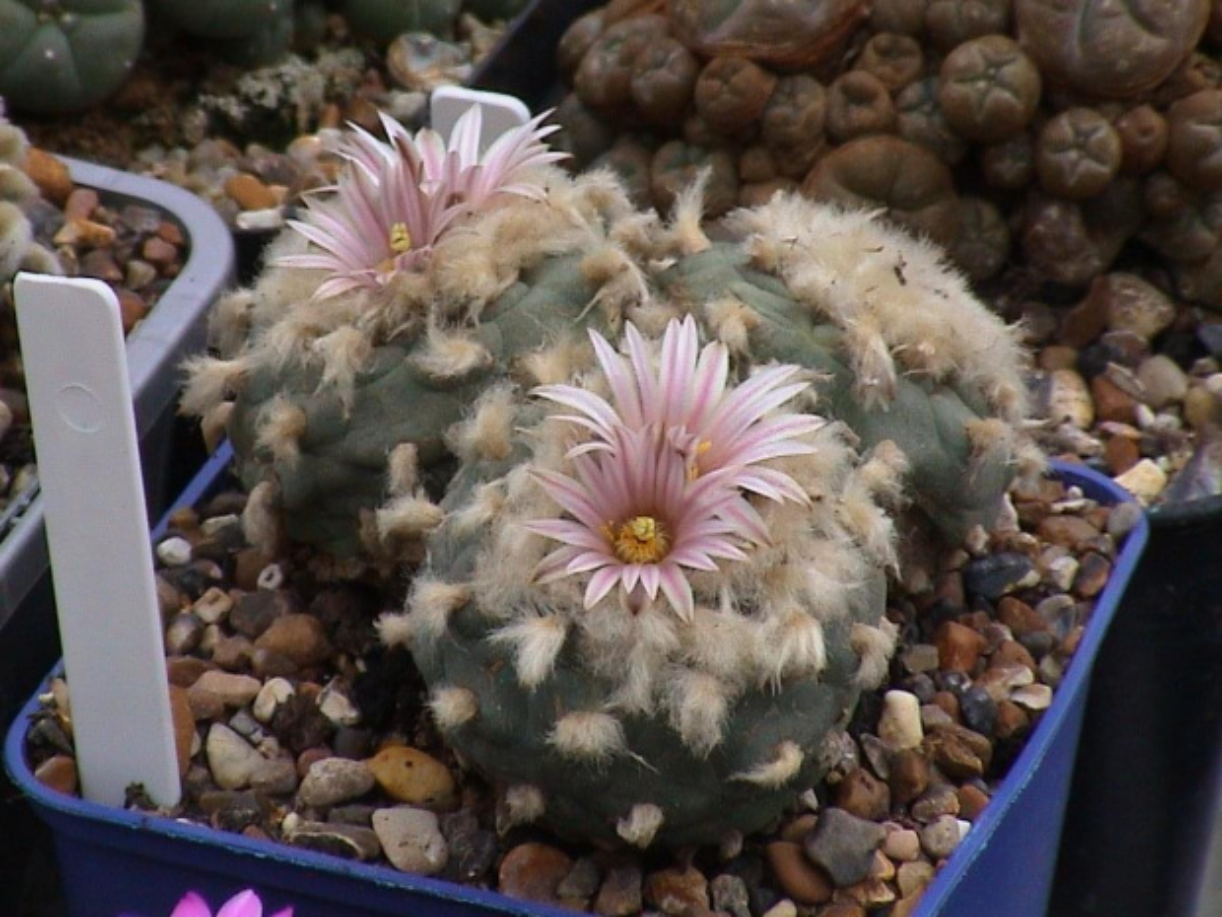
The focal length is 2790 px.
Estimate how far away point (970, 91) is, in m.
0.52
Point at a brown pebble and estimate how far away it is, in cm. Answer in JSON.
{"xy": [414, 777], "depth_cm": 39.5}
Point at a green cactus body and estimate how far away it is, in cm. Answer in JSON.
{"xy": [655, 714], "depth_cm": 35.4}
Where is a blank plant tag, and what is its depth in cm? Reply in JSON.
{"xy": [97, 535], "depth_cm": 37.8}
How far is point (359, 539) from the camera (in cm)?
41.5
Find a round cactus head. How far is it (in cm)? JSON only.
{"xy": [657, 592], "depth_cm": 35.4}
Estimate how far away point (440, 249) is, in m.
0.40
